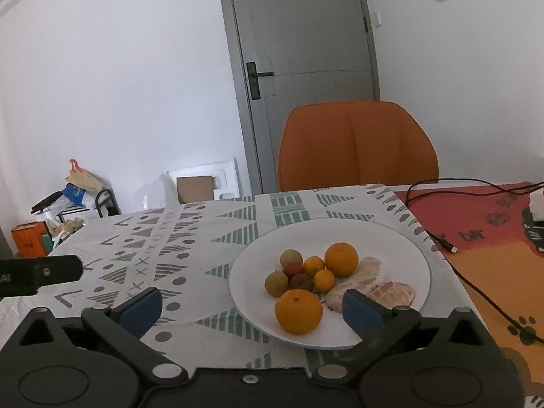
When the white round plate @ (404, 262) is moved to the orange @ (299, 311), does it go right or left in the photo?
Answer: left
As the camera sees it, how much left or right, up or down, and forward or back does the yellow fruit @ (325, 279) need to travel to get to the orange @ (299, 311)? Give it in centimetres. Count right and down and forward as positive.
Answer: -3.4, 1.9, -4.6
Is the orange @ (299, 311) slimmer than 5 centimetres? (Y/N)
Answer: Y
